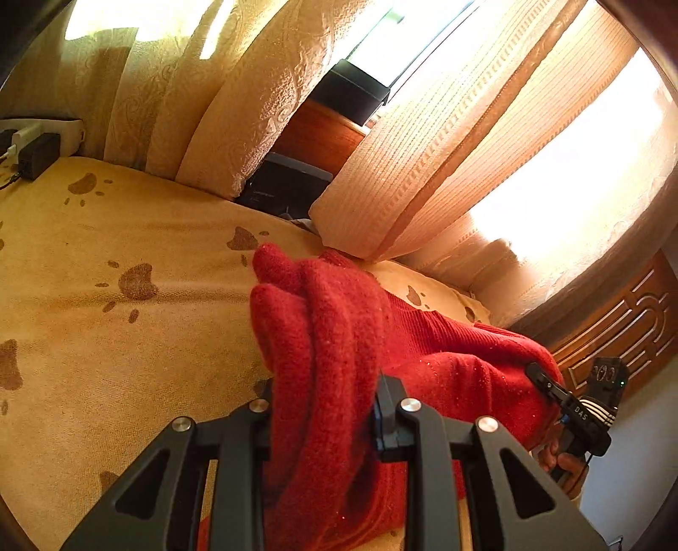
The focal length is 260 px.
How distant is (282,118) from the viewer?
0.218 metres

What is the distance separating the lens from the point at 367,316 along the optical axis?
10.0 cm

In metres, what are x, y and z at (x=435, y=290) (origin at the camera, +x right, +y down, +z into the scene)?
(0.203, 0.004, 0.493)

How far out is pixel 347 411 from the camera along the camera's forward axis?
75 millimetres

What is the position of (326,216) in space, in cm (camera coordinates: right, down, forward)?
(-0.9, -8.7, 30.5)

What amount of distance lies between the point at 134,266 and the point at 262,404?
0.202 m

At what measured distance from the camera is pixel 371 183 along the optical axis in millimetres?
255

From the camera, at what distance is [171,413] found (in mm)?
147

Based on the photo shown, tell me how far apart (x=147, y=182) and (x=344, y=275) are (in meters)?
0.297

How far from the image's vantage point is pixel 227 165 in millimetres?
254

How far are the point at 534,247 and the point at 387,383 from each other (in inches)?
25.53

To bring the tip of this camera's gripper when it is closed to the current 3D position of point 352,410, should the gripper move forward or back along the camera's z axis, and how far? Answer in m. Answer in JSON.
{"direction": "back", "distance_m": 0.053}

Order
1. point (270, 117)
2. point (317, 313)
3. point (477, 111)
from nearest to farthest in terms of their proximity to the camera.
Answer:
1. point (317, 313)
2. point (477, 111)
3. point (270, 117)

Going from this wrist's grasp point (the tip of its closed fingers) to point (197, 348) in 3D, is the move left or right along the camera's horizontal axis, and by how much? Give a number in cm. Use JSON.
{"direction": "left", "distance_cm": 11.1}

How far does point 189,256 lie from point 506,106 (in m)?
0.338

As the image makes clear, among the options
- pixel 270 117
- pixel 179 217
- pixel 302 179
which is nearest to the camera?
pixel 270 117

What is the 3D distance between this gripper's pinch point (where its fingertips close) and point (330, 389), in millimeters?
55

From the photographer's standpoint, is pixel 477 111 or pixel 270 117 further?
pixel 270 117

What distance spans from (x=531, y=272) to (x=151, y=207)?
2.477 feet

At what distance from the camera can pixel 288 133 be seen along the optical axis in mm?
269

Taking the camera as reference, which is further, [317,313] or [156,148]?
[156,148]

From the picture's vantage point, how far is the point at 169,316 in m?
0.188

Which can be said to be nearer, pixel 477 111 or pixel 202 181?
pixel 477 111

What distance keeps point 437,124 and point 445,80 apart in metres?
0.047

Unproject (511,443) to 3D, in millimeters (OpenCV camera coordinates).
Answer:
(53, 46, 53)

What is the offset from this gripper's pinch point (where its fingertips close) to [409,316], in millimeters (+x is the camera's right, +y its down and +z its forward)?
(63, -12, 76)

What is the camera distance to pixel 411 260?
49.9 centimetres
